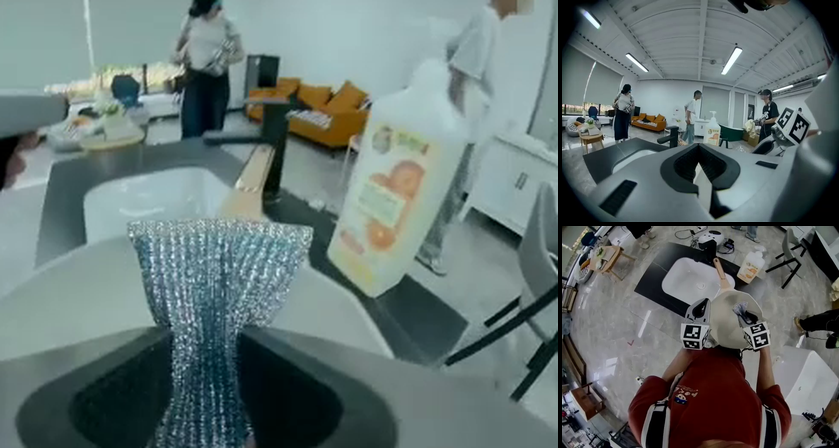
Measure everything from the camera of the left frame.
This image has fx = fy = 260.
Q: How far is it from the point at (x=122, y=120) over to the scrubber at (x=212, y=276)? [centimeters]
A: 213
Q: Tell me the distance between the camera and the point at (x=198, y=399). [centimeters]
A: 10
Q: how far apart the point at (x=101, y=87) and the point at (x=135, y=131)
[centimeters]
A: 232
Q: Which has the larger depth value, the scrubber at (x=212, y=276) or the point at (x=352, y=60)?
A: point at (x=352, y=60)
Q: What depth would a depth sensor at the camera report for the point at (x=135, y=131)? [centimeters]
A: 171
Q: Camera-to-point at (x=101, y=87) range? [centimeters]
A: 292
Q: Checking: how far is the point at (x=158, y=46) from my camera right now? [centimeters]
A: 313
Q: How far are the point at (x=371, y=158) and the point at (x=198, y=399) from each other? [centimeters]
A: 27
